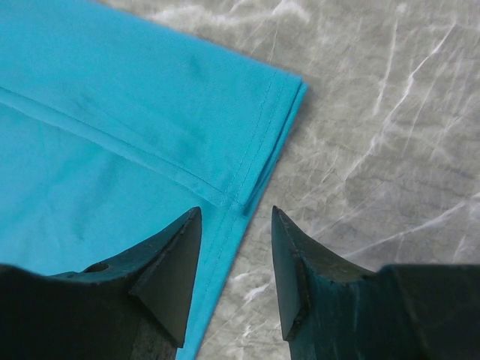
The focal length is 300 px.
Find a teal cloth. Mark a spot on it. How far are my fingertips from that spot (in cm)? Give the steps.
Where the fingertips would meet: pixel (235, 215), depth ≈ 14.9 cm
Teal cloth: pixel (136, 123), depth ≈ 21.0 cm
Forward = object depth - fingertip depth = 21.0 - 14.9 = 6.1 cm
Right of the fingertips ≈ -7.3 cm
Down from the fingertips ≈ -5.8 cm
Distance = √(forward² + right² + down²) = √(6.1² + (-7.3)² + (-5.8)²) = 11.1 cm
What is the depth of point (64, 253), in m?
0.235
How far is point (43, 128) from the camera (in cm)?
22.1
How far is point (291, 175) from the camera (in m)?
0.201
